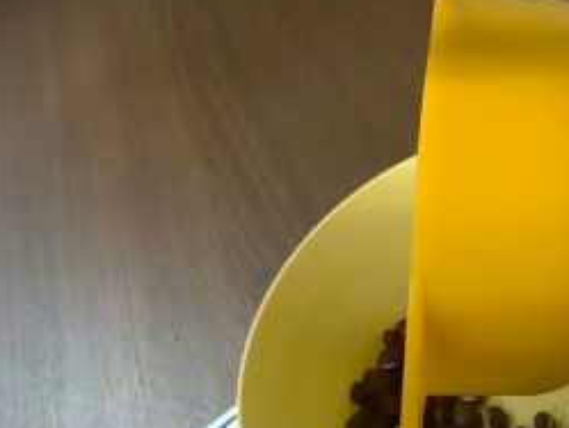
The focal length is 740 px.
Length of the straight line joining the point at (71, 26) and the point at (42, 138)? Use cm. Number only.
14.7
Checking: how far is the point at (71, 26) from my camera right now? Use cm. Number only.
65.7
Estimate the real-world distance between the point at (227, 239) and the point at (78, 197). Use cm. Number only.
13.9
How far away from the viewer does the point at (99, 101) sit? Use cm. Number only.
54.1
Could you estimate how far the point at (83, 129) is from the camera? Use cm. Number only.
52.8
